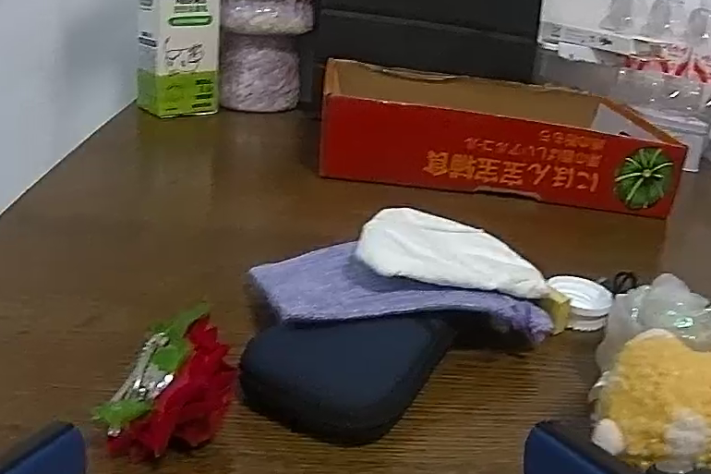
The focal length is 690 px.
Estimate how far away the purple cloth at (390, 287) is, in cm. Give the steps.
True span ~ 13.4 cm
Endpoints: (249, 276), (515, 297)
Span in the image = sqrt((515 - 249)**2 + (297 - 276)**2) = 267 px
Distance from the camera = focal length * true span / span in the image = 690 * 13.4 / 267 = 34.6 cm
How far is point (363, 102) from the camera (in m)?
0.544
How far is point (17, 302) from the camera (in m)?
0.348
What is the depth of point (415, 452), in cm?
26.8
